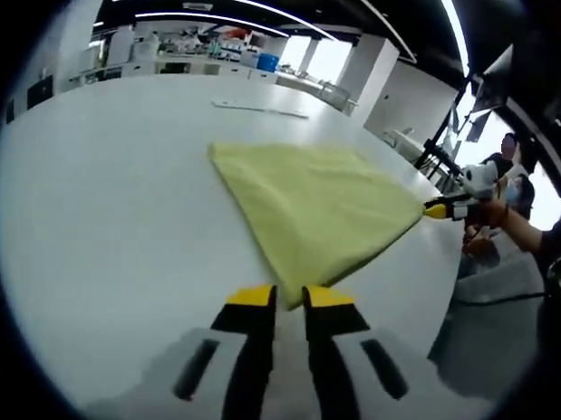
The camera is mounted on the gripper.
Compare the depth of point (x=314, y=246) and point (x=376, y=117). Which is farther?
Point (x=376, y=117).
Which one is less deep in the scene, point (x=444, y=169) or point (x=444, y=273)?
Point (x=444, y=273).
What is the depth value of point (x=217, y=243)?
Approx. 15.2 centimetres.
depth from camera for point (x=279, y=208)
Approx. 20.2 centimetres.
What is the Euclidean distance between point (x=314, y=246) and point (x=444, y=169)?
Approx. 211.9 centimetres.
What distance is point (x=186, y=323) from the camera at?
Approx. 9.7 centimetres.
